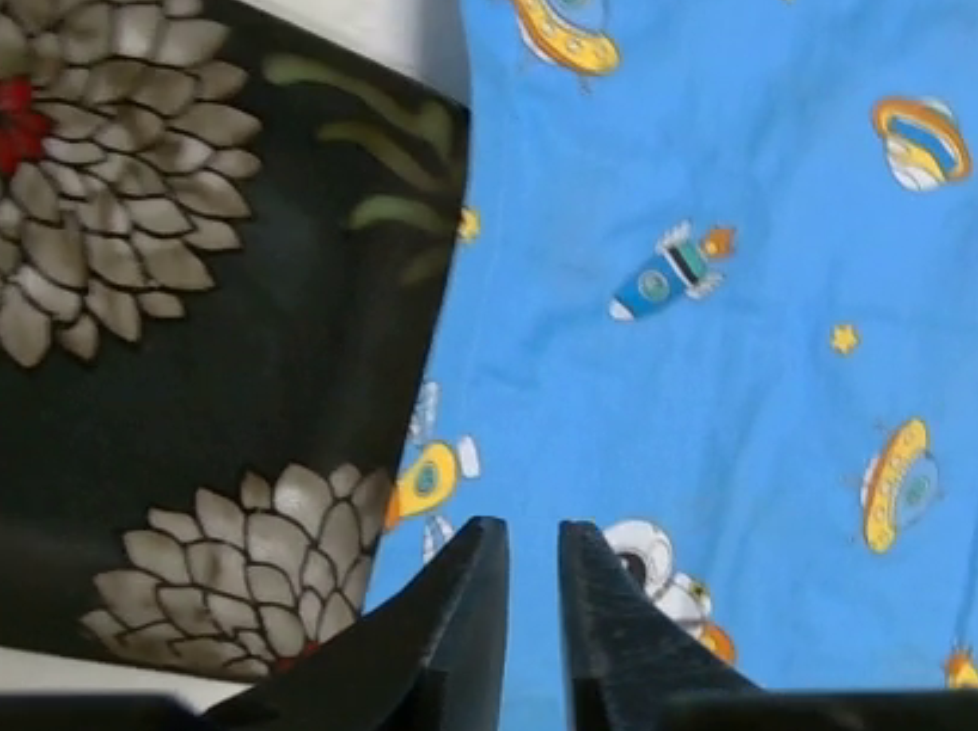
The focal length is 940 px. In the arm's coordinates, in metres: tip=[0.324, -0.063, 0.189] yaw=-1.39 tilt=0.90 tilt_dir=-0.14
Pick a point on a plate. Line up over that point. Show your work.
Plate: at (82, 278)
Where the gripper would land: (363, 460)
Error right in the picture ≈ -0.080 m
Error up in the picture ≈ 0.056 m
Picture right, in the arm's axes = (cos(yaw), sin(yaw)) = (cos(-1.39), sin(-1.39)) = (0.180, -0.984)
Picture up, in the arm's axes = (-sin(yaw), cos(yaw)) = (0.984, 0.180)
Move = error right × picture right + error up × picture up = -0.080 × (0.180, -0.984) + 0.056 × (0.984, 0.180) = (0.041, 0.089) m
Target = tip + move = (0.324, -0.063) + (0.041, 0.089) = (0.365, 0.026) m
Distance to move = √(0.041² + 0.089²) = 0.098 m
Lined up before moving (within 0.02 m)? 0.098 ≥ 0.02, so no
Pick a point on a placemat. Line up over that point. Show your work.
Placemat: at (869, 278)
Where the gripper would land: (363, 460)
Error right in the picture ≈ 0.208 m
Error up in the picture ≈ 0.066 m
Picture right, in the arm's axes = (cos(yaw), sin(yaw)) = (cos(-1.39), sin(-1.39)) = (0.180, -0.984)
Picture up, in the arm's axes = (-sin(yaw), cos(yaw)) = (0.984, 0.180)
Move = error right × picture right + error up × picture up = 0.208 × (0.180, -0.984) + 0.066 × (0.984, 0.180) = (0.102, -0.193) m
Target = tip + move = (0.324, -0.063) + (0.102, -0.193) = (0.426, -0.256) m
Distance to move = √(0.102² + (-0.193)²) = 0.218 m
Lined up before moving (within 0.02 m)? 0.218 ≥ 0.02, so no
